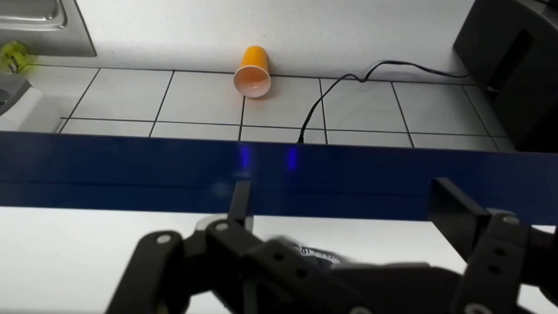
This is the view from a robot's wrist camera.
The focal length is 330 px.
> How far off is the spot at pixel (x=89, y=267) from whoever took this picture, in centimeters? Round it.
42
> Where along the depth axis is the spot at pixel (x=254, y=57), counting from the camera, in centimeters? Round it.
80
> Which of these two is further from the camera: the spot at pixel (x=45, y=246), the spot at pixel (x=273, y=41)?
spot at pixel (x=273, y=41)
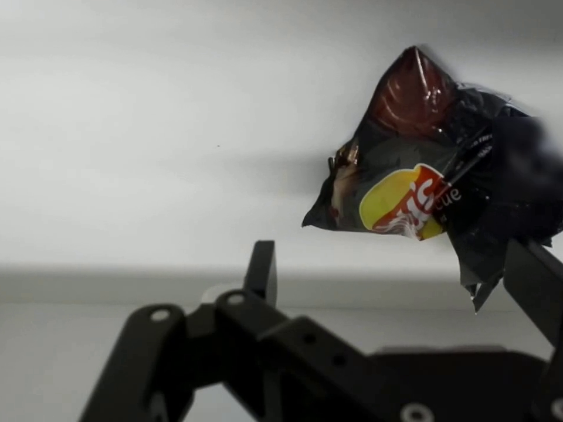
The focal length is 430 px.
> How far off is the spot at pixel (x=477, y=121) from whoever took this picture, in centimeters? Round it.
17
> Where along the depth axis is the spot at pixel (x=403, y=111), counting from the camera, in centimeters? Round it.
18
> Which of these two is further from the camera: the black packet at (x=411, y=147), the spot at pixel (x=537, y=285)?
black packet at (x=411, y=147)
